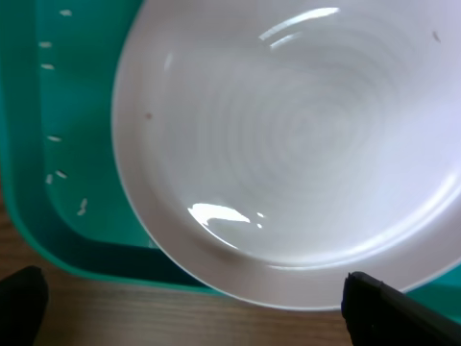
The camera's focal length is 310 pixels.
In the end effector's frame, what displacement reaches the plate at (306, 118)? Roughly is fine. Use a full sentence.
The end effector reaches the plate at (306, 118) with its fingertips after moving 0.05 m to the right, 0.03 m up and 0.07 m forward.

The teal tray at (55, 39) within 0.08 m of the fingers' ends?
no

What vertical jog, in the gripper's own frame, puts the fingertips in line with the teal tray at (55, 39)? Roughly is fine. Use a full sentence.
For the arm to point straight at the teal tray at (55, 39), its up/down shift in the gripper's own frame is 0.06 m up.

